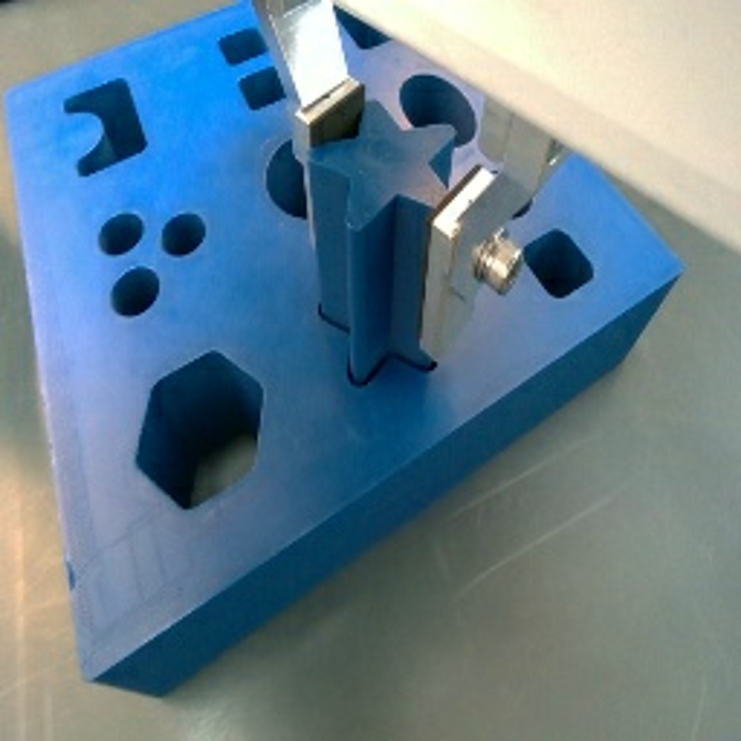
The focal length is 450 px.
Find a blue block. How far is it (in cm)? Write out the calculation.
Position in the image: (172, 261)
Endpoints: (88, 62), (413, 513)
Apparent size = √((413 − 88)² + (513 − 62)²) = 556 px
Actual size ≈ 23.3 cm
Distance = focal length × actual size / apparent size = 450 × 23.3 / 556 = 18.9 cm
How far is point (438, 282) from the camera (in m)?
0.114
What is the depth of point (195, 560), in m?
0.129
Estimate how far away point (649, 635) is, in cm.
16.7
